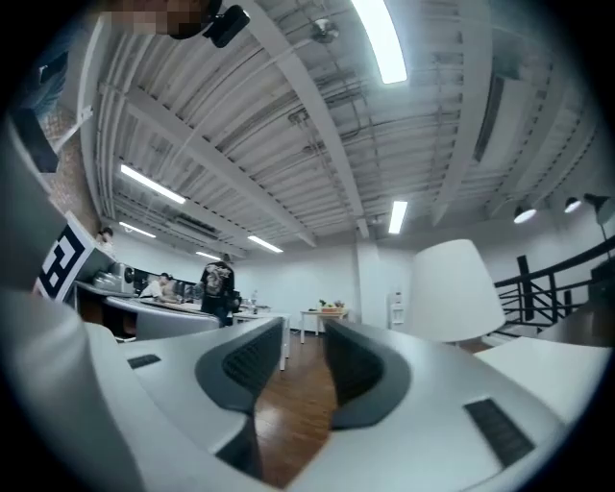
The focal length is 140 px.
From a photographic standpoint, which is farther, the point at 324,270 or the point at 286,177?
the point at 324,270

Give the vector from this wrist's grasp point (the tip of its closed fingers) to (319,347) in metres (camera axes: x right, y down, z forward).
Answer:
(0.242, 1.907, 2.322)

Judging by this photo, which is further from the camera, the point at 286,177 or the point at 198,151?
the point at 286,177

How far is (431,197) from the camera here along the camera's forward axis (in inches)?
91.23

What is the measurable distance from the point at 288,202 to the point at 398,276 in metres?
2.874

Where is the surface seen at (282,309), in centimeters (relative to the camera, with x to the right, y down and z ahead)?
(-70.2, 188.7, 396.5)

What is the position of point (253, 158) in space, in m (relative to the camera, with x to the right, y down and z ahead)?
(-0.770, -1.240, 1.817)

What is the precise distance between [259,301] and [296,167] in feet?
13.216

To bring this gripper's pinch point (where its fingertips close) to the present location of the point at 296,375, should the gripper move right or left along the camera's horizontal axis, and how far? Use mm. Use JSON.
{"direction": "left", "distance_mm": 121}

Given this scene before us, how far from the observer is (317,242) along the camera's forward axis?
4.169 m

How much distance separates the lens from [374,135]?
1.448 meters

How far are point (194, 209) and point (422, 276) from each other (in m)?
3.675

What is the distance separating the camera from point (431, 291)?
19.6 centimetres

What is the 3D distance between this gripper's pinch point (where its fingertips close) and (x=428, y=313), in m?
0.232

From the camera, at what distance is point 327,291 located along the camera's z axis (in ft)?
11.871

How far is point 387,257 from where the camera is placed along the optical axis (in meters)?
3.135

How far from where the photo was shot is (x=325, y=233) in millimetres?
4022

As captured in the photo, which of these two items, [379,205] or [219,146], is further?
[379,205]

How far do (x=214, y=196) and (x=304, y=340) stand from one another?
3574 millimetres

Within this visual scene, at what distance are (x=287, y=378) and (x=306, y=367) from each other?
1.230 feet

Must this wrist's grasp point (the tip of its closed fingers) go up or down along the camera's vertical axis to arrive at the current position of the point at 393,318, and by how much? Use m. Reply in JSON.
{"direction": "down", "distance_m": 1.410}

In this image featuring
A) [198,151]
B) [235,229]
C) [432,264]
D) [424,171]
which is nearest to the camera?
[432,264]

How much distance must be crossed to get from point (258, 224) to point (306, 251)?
153.9 cm

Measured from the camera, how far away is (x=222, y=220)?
10.629 ft

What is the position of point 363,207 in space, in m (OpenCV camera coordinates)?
(1.179, -0.791, 2.860)

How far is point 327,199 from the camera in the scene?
8.801 ft

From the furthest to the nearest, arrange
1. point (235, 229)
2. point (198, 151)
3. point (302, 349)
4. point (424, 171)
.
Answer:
point (235, 229) → point (302, 349) → point (424, 171) → point (198, 151)
